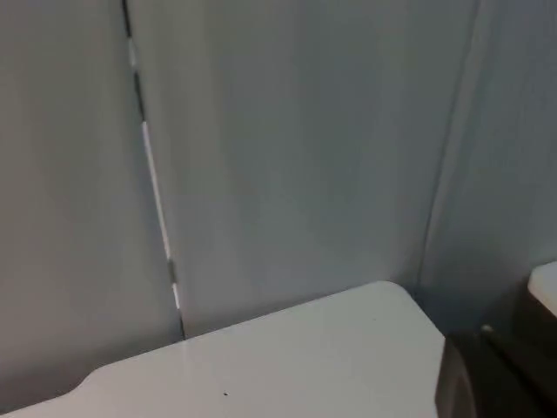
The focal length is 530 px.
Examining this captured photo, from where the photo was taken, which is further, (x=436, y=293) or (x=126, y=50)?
(x=436, y=293)

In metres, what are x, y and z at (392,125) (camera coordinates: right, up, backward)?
(0.146, 0.125, -0.674)

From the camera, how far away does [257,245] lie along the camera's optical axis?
2.386 feet

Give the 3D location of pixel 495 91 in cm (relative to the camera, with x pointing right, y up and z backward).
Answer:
(28.1, 17.1, -69.0)

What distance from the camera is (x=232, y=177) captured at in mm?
644

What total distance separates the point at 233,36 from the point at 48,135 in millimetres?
212

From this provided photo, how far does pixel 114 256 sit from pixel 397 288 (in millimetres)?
448

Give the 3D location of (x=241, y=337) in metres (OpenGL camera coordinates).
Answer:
(-0.053, -0.168, -0.785)

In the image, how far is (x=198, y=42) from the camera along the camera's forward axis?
529mm

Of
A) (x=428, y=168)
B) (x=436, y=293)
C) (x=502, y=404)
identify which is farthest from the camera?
(x=436, y=293)

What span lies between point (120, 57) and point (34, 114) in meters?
0.101

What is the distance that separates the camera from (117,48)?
0.507m

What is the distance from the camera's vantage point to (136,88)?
0.536 meters

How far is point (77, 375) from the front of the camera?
2.509ft

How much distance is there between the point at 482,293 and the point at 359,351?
320 mm

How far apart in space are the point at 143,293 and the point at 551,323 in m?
0.672

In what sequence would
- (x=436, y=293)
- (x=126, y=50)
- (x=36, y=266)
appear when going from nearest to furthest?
(x=126, y=50)
(x=36, y=266)
(x=436, y=293)

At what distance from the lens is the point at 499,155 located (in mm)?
761

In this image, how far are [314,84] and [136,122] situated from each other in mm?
201

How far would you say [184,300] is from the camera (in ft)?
2.437

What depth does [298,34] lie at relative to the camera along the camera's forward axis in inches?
21.99

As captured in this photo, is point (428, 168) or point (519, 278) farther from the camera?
point (519, 278)

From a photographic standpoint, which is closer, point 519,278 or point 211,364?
point 211,364
